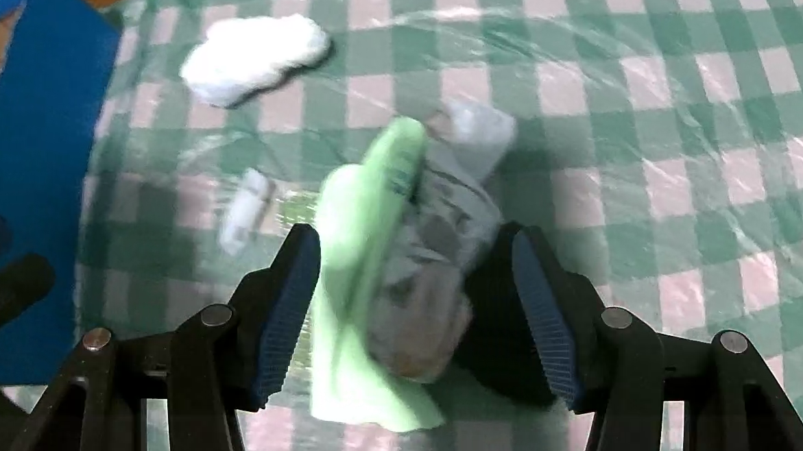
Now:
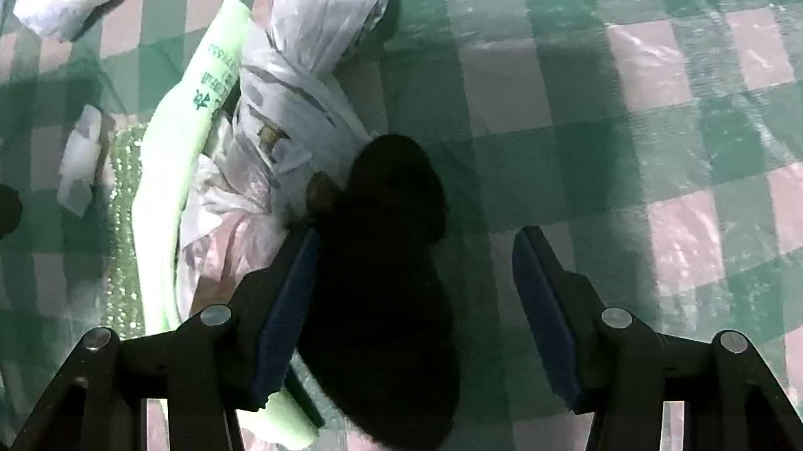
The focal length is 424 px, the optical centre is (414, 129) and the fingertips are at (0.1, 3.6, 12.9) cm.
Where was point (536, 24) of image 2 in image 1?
[599, 157]
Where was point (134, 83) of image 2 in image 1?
[295, 157]
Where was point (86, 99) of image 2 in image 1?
[245, 161]
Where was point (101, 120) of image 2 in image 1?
[266, 182]
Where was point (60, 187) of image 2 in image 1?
[223, 230]
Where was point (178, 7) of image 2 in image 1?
[340, 106]
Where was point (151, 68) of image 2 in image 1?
[314, 149]
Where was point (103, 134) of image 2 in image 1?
[269, 194]
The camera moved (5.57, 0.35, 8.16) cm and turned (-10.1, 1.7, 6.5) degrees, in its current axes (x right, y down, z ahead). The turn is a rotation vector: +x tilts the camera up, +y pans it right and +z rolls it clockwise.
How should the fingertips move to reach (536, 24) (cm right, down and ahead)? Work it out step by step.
Same point in image 1: (599, 157)
Lens distortion: too large to triangulate
Estimated depth ≈ 15.5 cm
Right of the camera ≈ 4.7 cm
Down from the camera ≈ -4.1 cm
Offset = (right, down, depth) − fingertips = (4.7, -4.1, 15.5) − (0.1, 3.6, 12.9) = (4.6, -7.7, 2.6) cm
If I closed now, would that point be between the fingertips? no
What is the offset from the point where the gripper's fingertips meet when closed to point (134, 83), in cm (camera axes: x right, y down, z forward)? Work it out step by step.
Same point in image 1: (295, 157)
Lens distortion: too large to triangulate
Estimated depth ≈ 17.2 cm
Right of the camera ≈ -13.6 cm
Down from the camera ≈ -2.2 cm
Offset = (right, down, depth) − fingertips = (-13.6, -2.2, 17.2) − (0.1, 3.6, 12.9) = (-13.7, -5.8, 4.3) cm
If I closed now, would that point be between the fingertips? no
